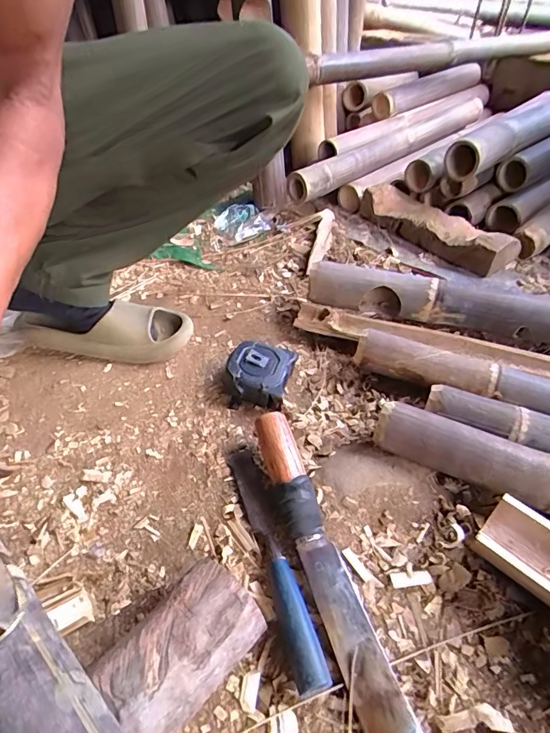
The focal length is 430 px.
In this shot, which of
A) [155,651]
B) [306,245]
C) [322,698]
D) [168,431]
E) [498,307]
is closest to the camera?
[155,651]

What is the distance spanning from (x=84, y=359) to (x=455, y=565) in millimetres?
505

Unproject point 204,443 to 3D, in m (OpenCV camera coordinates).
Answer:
(-0.079, 0.087, 0.485)

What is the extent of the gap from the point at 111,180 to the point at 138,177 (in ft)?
0.089

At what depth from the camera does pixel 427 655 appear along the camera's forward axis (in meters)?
0.345

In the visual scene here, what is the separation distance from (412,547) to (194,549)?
0.208 m

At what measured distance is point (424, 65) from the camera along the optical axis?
0.976 metres

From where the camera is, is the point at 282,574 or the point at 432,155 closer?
the point at 282,574

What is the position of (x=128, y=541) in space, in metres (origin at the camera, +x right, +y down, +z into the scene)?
(-0.139, 0.166, 0.406)

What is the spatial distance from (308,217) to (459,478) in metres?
0.612

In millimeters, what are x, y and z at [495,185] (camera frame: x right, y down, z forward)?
(433, -355, 866)

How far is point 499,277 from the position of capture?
72.9 centimetres

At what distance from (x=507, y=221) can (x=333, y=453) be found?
0.638 metres

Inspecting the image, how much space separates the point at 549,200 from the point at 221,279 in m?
0.626

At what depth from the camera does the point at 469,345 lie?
0.578 m

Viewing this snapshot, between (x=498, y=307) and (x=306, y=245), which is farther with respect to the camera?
(x=306, y=245)

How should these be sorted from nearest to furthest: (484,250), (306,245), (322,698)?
(322,698), (484,250), (306,245)

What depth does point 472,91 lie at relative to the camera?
3.640ft

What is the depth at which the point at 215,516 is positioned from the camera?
16.74 inches

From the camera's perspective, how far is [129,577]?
380mm

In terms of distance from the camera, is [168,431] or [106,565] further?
[168,431]

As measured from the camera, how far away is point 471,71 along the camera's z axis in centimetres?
112.1

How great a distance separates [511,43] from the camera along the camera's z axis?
4.142 feet
